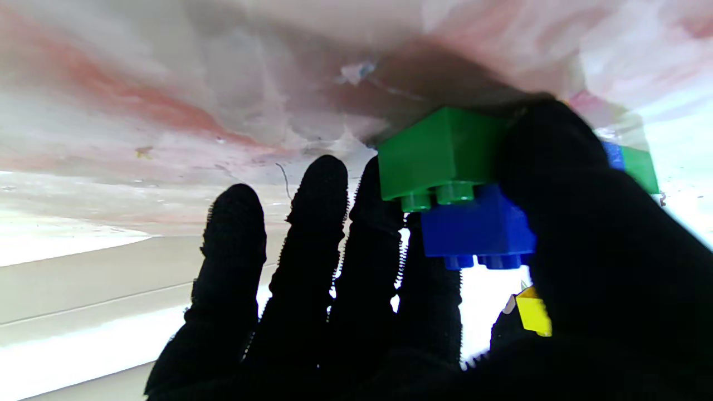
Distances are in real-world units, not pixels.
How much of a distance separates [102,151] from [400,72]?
9.5 centimetres

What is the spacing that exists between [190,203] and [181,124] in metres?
0.112

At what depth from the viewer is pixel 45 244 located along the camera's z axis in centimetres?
28.8

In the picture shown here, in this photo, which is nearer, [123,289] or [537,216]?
[537,216]

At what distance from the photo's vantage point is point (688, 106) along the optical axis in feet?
0.289

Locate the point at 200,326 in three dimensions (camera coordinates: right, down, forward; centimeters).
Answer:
(-4.6, 4.0, 9.5)

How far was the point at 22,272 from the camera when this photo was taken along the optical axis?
12.11 inches

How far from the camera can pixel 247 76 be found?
0.062 meters

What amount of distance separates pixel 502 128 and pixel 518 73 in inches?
0.78

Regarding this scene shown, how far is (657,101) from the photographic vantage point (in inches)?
3.31

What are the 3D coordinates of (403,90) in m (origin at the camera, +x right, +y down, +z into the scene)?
(0.013, -0.025, 0.070)

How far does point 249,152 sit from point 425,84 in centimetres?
6.2

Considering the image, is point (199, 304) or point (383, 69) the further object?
point (199, 304)

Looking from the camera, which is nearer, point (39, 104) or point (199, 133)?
point (39, 104)

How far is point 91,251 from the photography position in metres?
0.338

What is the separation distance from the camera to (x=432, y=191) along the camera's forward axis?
8.7 cm

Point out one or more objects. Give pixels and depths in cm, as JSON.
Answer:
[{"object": "green brick", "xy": [440, 151], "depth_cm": 7.9}, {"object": "blue brick", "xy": [474, 225], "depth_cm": 8.3}]

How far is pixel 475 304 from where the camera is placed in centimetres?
64.8
